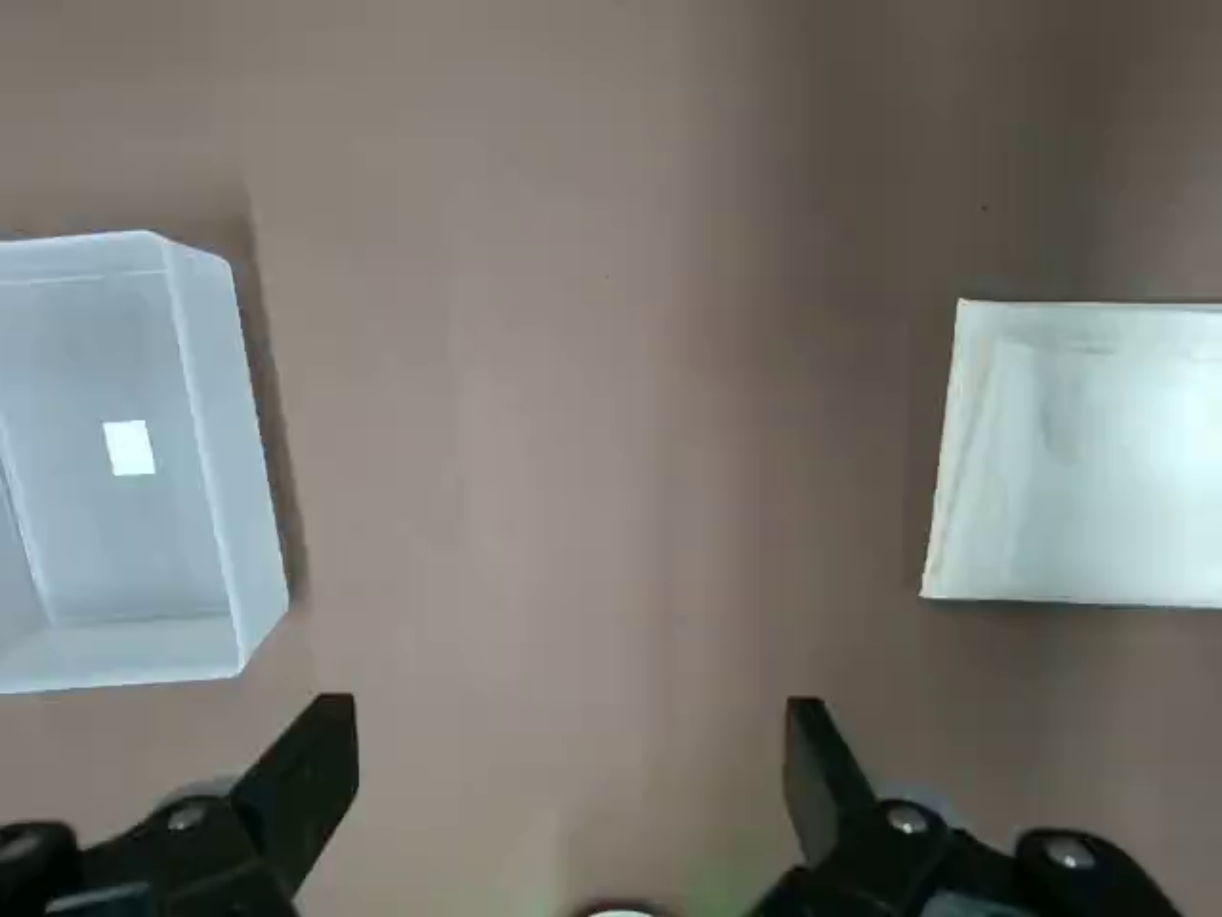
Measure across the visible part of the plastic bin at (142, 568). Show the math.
Physical size ~ 33.0 cm
Opposite edges: (144, 232), (144, 682)
Size in the image = 682 - 232 = 450 px
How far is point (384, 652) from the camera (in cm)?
65.3
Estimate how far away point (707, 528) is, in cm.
62.6
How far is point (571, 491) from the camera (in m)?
0.621
